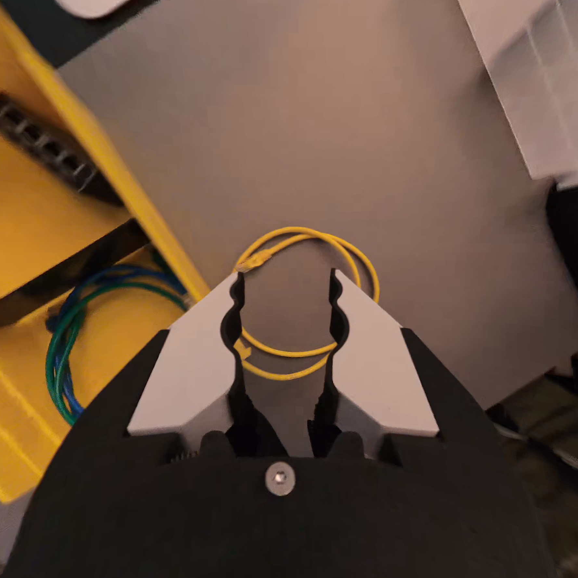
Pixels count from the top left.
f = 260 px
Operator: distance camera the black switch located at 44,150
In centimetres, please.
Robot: 20.6cm.
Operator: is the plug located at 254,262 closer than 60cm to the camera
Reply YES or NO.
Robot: YES.
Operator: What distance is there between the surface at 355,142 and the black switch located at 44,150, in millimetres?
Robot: 280mm.
